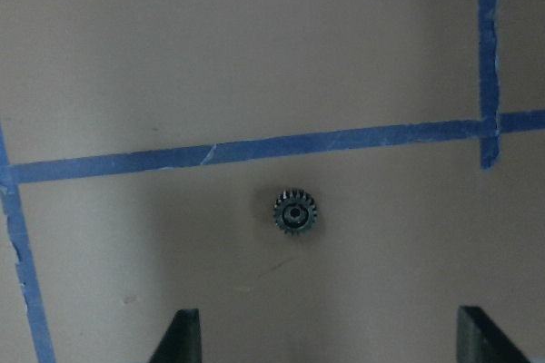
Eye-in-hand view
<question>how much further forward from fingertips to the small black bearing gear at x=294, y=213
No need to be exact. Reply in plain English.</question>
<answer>Measured along the approach axis, the fingertips are short of the small black bearing gear at x=294, y=213 by 0.05 m.</answer>
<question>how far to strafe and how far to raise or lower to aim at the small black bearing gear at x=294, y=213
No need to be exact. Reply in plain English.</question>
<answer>To aim the arm at the small black bearing gear at x=294, y=213, jog it 0.01 m left and 0.03 m up.</answer>
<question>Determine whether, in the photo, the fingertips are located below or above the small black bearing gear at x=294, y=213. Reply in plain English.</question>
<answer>In the photo, the fingertips are below the small black bearing gear at x=294, y=213.</answer>
